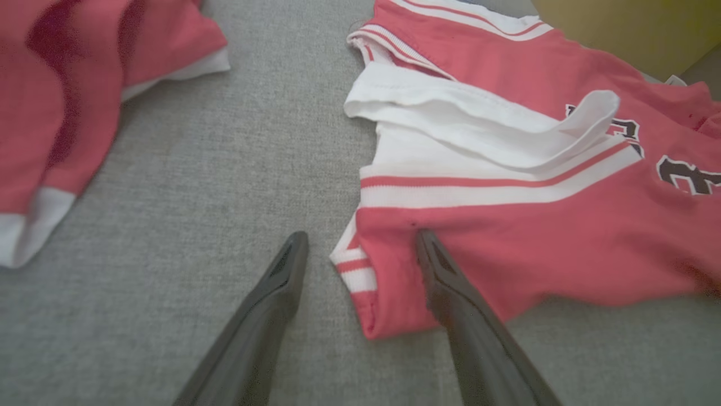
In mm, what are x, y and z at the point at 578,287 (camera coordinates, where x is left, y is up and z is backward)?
(-87, -29, -108)

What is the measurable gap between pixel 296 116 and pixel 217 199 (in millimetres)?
52

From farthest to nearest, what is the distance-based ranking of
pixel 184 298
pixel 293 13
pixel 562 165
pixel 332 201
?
pixel 293 13
pixel 562 165
pixel 332 201
pixel 184 298

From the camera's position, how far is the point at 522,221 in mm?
115

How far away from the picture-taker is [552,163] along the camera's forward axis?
0.433 feet

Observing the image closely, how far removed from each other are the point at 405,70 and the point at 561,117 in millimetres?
109

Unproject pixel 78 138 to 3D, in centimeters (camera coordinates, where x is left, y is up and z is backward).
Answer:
(9.5, 2.6, -8.8)

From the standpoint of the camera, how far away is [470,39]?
0.202 m

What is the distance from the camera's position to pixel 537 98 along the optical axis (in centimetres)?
17.7

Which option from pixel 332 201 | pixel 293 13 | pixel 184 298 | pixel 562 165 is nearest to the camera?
pixel 184 298

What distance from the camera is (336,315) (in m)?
0.092

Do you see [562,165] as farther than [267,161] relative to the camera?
Yes

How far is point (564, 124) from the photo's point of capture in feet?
0.439

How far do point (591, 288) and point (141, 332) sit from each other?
0.524 ft

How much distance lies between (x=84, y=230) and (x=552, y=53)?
0.312 m

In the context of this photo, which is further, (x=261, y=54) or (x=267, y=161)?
(x=261, y=54)

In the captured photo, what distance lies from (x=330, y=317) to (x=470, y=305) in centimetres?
4.4

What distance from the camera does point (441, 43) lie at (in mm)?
188

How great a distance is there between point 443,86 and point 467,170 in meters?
0.049

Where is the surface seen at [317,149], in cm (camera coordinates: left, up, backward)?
(1.9, 2.9, -11.9)

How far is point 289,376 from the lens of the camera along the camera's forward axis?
8.2 centimetres

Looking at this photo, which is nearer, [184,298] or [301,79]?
[184,298]

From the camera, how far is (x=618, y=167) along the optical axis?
142 millimetres
